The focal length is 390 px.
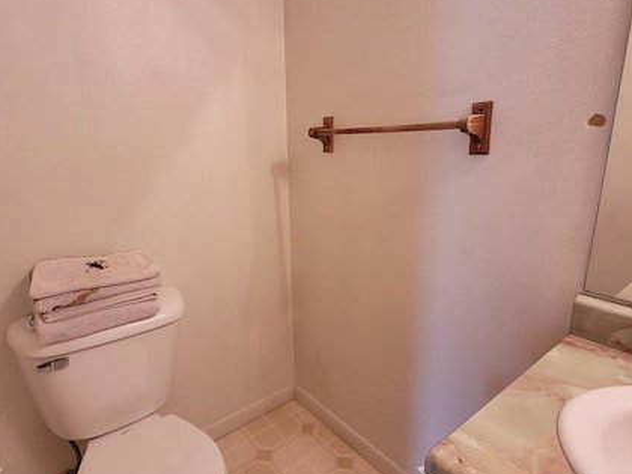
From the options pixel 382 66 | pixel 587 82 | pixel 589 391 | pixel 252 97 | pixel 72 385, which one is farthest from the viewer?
pixel 252 97

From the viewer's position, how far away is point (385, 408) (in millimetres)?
1477

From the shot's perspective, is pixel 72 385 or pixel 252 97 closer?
pixel 72 385

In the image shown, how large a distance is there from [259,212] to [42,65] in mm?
870

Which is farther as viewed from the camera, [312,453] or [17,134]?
[312,453]

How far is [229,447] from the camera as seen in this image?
1.66 m

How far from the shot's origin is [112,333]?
1.05 metres

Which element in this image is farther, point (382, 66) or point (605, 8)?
point (382, 66)

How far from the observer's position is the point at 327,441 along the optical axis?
1.70 m

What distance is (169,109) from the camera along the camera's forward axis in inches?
50.7

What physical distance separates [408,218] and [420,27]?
1.79 ft

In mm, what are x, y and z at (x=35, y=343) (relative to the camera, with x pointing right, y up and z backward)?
(-749, -283, -981)

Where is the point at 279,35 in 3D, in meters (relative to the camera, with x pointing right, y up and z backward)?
(-0.15, 0.80, -1.52)

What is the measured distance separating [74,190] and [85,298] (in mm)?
366

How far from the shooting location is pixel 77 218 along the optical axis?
3.84 ft

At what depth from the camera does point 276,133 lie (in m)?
1.59

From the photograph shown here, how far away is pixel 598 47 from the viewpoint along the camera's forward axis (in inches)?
32.9

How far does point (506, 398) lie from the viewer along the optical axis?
2.38 ft

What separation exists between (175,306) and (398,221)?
2.48 ft

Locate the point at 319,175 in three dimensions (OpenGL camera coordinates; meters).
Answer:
(0.01, 0.24, -1.51)

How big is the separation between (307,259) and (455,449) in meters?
1.11

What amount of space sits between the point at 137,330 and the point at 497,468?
3.07 ft

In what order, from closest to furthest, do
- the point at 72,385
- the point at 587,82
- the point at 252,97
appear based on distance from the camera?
the point at 587,82
the point at 72,385
the point at 252,97
